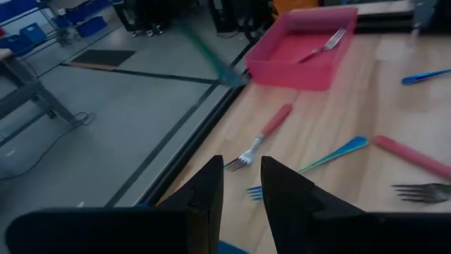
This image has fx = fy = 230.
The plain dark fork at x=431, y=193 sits 29.7 cm from the gripper's fingertips.
